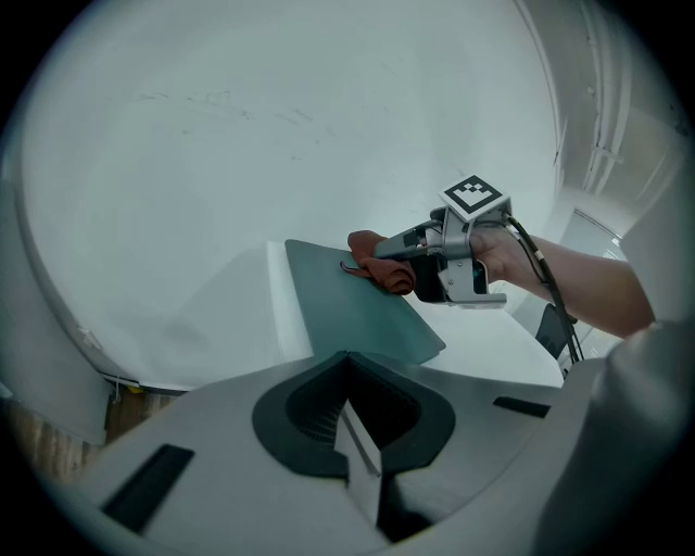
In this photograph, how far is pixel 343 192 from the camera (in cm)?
29.1

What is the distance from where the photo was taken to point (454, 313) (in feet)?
1.117

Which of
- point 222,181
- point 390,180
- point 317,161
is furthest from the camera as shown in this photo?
point 390,180

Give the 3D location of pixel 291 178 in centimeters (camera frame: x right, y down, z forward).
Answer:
(-9.5, -16.4, 24.0)

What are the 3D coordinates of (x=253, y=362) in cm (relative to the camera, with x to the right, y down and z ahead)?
(-26.5, 23.6, 38.8)

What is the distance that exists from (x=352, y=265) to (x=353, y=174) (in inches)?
6.89

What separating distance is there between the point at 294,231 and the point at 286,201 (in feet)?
0.192

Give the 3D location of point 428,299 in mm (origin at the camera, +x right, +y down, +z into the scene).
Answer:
(117, 32, 226)

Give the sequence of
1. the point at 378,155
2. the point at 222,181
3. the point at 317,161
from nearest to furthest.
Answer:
the point at 222,181 < the point at 317,161 < the point at 378,155

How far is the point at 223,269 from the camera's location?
27.0 cm

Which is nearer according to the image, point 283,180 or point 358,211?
point 283,180

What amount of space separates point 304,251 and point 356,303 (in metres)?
0.118

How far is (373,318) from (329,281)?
0.071 m

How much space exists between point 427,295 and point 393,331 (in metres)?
0.087

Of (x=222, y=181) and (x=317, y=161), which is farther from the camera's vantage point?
(x=317, y=161)

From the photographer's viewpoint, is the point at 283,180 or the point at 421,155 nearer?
the point at 283,180

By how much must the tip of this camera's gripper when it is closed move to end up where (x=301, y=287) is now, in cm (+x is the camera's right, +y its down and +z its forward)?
(-6.2, -4.2, 7.3)

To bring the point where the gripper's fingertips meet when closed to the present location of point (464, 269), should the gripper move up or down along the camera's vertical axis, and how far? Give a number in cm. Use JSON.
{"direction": "up", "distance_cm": 6.1}

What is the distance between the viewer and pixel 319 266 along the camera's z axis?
9.02 inches

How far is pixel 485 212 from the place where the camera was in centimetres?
13.5

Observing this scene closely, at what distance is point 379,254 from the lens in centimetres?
24.4

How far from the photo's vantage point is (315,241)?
323mm

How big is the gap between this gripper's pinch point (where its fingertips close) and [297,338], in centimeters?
5.9

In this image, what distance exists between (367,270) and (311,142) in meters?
0.230

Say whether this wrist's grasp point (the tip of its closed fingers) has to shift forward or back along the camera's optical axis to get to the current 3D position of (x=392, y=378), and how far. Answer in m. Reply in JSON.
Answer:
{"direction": "back", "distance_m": 0.037}

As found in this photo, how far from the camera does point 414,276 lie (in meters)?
0.227

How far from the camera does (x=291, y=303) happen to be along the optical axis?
0.160 meters
